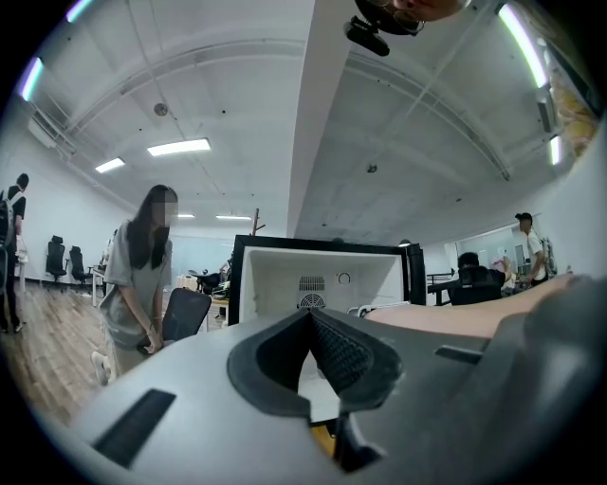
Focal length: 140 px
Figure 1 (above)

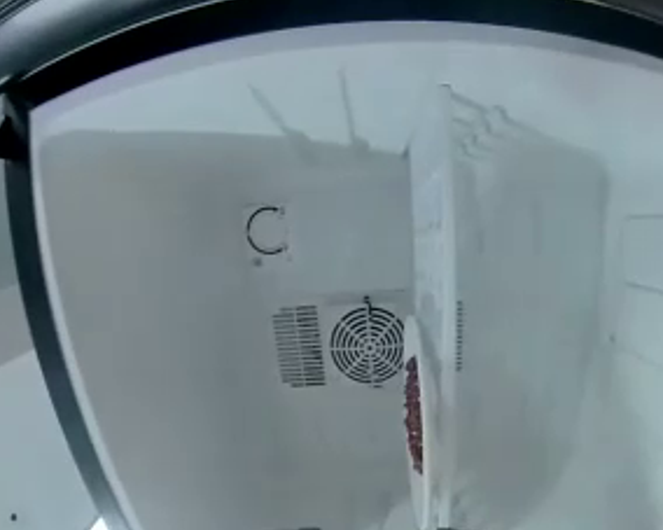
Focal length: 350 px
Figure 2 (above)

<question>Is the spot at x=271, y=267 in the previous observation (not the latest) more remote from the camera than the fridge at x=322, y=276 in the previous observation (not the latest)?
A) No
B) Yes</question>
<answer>A</answer>
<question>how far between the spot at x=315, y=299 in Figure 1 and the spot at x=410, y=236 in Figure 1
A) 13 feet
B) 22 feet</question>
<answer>B</answer>
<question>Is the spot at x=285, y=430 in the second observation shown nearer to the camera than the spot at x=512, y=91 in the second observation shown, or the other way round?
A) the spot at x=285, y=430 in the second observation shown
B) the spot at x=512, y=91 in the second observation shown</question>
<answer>B</answer>
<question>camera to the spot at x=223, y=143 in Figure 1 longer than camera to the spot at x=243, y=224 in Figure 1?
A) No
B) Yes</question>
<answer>A</answer>
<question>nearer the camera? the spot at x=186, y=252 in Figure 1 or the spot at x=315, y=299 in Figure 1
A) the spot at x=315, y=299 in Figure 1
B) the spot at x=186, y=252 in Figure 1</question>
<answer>A</answer>
